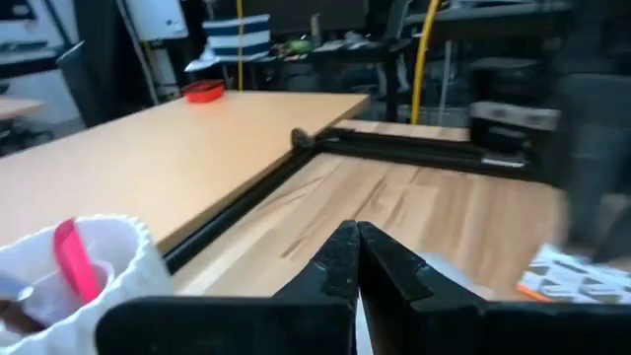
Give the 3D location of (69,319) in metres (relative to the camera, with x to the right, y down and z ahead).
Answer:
(-0.127, 0.071, 0.162)

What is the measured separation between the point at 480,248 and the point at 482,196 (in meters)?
0.108

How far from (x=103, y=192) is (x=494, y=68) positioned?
0.634 meters

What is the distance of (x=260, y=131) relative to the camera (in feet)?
2.516

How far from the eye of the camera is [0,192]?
2.055 ft

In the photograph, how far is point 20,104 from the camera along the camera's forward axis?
172.5 cm

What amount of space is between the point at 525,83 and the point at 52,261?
0.330 meters

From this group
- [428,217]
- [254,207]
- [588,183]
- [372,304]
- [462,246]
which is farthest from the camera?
[254,207]

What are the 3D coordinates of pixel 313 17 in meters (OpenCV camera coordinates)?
(-0.037, -1.156, 2.246)

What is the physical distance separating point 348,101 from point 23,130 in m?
2.844

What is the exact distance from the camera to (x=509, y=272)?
30.5 cm

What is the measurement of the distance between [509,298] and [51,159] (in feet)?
3.201

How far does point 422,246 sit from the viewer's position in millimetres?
351

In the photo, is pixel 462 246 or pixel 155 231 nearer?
pixel 462 246

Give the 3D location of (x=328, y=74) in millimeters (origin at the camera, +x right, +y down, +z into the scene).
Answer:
(79, -799, 2398)

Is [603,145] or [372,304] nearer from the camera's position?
[372,304]

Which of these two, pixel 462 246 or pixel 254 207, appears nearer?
pixel 462 246

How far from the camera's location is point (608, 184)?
0.114 metres

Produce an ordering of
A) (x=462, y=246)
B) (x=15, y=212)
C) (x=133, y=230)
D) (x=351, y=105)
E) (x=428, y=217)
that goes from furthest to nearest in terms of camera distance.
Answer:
(x=351, y=105) > (x=15, y=212) > (x=428, y=217) > (x=462, y=246) > (x=133, y=230)

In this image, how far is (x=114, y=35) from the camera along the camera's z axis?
350.5cm

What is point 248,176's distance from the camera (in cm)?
56.4

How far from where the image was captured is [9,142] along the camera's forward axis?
227.5 cm

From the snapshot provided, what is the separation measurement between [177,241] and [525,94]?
0.425m
